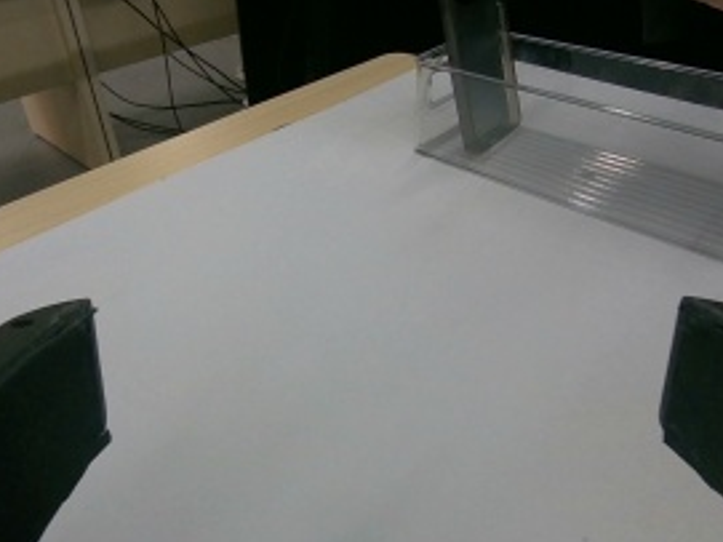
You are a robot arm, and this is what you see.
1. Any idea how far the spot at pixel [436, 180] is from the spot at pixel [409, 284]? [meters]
0.12 m
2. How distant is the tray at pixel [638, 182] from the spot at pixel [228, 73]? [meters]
1.83 m
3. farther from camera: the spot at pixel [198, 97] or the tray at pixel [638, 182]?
the spot at pixel [198, 97]
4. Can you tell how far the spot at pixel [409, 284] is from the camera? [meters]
0.33 m
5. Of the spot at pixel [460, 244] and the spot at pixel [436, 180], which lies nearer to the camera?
the spot at pixel [460, 244]
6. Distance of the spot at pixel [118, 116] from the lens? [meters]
2.04 m
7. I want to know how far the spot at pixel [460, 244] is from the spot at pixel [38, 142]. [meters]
2.07 m
